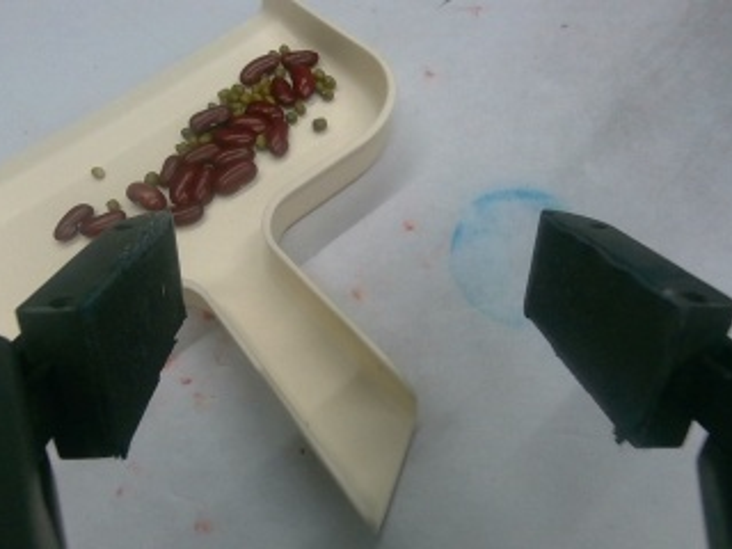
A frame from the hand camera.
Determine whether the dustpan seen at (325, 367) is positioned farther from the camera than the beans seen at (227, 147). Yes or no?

No.

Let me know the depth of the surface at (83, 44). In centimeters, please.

About 21.6 centimeters.

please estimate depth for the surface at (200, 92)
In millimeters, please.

Depth: 196 millimeters.

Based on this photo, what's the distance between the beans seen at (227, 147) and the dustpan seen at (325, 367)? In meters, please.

Around 0.089 meters.

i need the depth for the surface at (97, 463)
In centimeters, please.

Close to 12.8 centimeters.

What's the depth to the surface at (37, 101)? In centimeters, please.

Somewhere near 20.0 centimeters.

